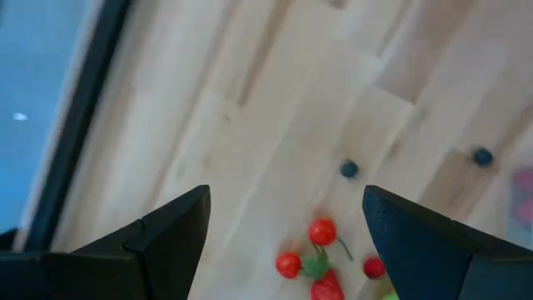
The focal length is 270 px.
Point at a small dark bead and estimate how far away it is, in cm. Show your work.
Pixel: (481, 155)
Opposite edges: (475, 150), (490, 164)
Apparent size = √((490 - 475)² + (164 - 150)²) = 21 px
Physical size ≈ 1.7 cm
Depth = focal length · physical size / apparent size = 270 · 1.7 / 21 = 21.9 cm
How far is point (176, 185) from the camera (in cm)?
27.7
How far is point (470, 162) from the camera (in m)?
0.227
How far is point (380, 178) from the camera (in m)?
0.241
